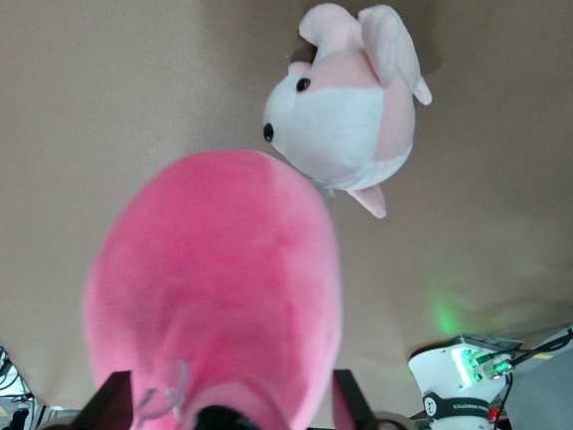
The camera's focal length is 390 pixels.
Prompt: The arm must reach the pale pink-and-white puppy plush, starting from the toy; which direction across the image is that, right or left?
Response: Right.

Prompt: Which piece, right or left, would the pale pink-and-white puppy plush land in if the picture were sliced top to bottom at a point between the toy and the pale pink-and-white puppy plush?
Response: Right.

